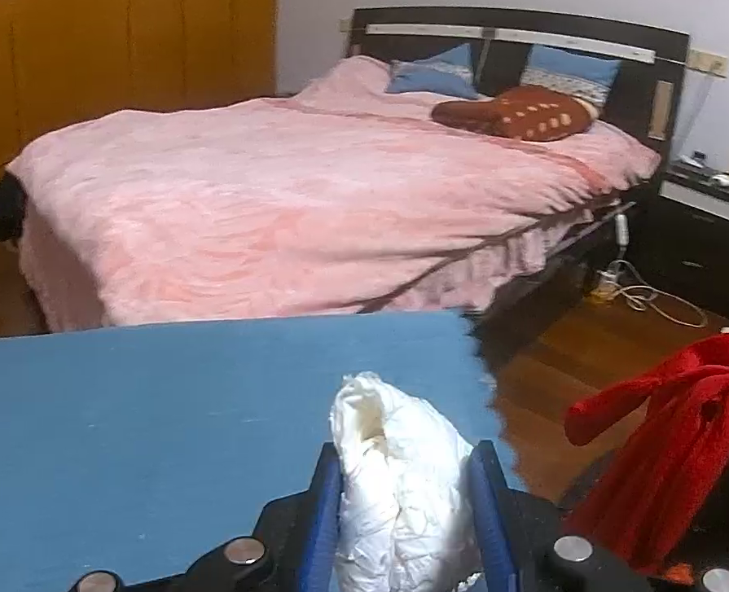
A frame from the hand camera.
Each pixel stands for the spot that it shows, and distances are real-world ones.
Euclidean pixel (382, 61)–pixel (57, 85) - 1.9 m
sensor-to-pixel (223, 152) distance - 1.2 m
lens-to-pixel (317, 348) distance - 0.5 m
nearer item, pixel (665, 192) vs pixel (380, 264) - pixel (380, 264)
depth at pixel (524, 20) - 2.0 m
